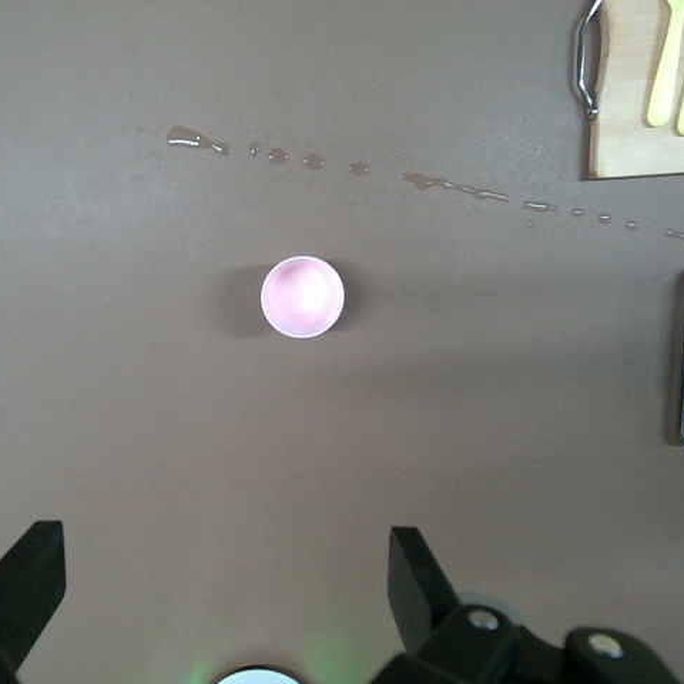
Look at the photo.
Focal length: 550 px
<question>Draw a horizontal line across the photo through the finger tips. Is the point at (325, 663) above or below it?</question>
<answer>Below.</answer>
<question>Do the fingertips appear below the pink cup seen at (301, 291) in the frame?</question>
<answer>Yes.</answer>
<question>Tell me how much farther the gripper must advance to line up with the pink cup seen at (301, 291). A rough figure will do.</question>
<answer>44 cm.</answer>
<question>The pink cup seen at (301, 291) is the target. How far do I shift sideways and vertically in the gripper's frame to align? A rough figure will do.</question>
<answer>5 cm to the right, then 8 cm up.</answer>
